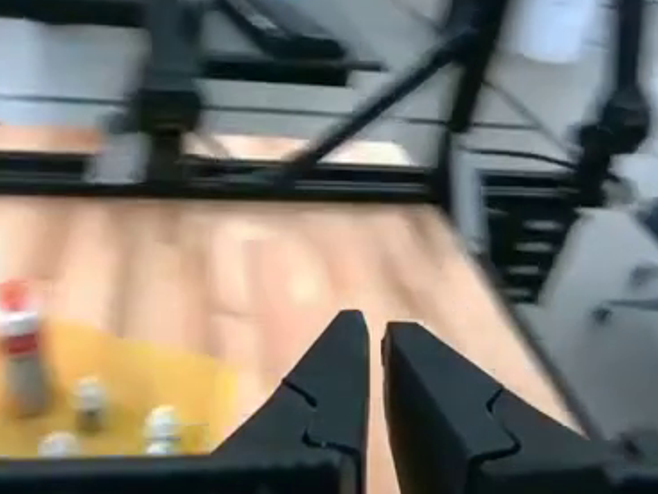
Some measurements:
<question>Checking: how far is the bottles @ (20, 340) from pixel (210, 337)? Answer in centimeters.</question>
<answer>17.6 cm.</answer>
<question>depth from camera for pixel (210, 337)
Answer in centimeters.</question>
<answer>53.6 cm.</answer>
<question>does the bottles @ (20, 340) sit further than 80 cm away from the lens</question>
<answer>No.</answer>
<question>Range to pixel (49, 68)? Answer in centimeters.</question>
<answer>303.2 cm.</answer>
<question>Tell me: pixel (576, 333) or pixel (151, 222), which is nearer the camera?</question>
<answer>Pixel (151, 222).</answer>
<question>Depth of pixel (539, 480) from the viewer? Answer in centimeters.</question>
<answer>4.8 cm.</answer>
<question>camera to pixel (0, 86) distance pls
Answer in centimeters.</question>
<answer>279.5 cm.</answer>
